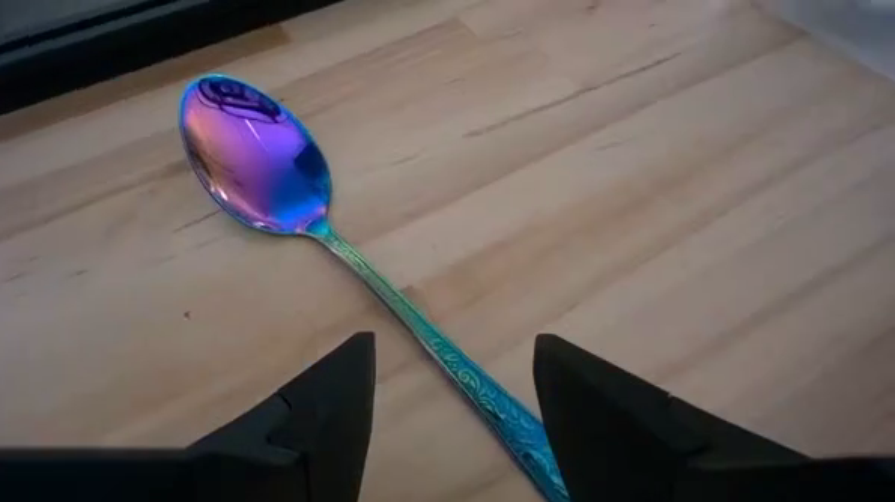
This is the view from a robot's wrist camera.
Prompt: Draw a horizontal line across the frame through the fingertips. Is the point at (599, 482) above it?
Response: No.

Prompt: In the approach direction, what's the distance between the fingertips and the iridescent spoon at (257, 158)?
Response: 7.2 centimetres.

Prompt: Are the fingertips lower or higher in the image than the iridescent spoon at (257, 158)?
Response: Lower.

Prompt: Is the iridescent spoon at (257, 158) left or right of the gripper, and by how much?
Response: Left 6.4 centimetres.

